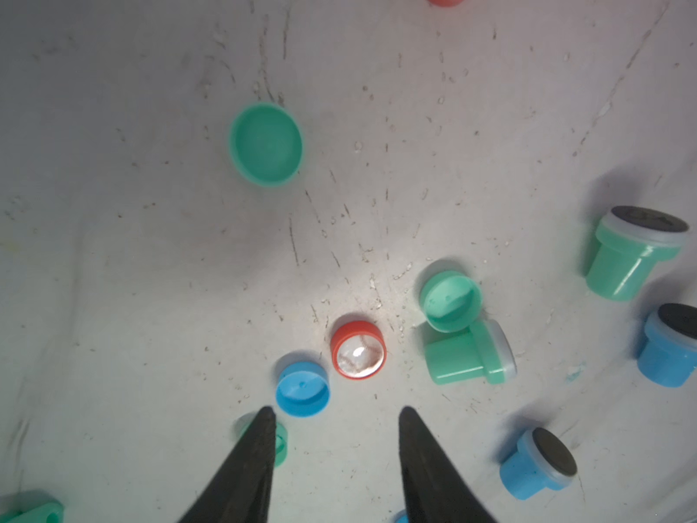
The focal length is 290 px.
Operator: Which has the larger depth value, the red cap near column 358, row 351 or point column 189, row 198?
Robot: Probably the red cap near column 358, row 351.
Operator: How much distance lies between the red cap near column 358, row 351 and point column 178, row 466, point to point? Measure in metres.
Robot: I'd say 0.12 m.
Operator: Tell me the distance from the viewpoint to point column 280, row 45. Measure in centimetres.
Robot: 10 cm.
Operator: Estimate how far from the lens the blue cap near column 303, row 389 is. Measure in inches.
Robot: About 6 in.
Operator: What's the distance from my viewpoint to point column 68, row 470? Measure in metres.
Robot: It's about 0.15 m away.
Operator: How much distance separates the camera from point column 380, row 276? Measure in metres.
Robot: Approximately 0.13 m.
